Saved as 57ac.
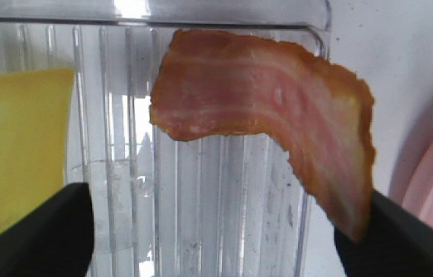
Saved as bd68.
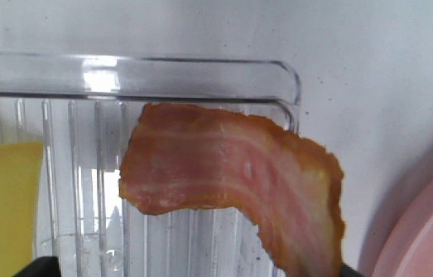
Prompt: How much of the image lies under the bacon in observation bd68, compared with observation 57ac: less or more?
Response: less

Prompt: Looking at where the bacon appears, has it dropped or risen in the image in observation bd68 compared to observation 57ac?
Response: dropped

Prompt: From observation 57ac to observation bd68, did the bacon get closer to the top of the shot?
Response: no

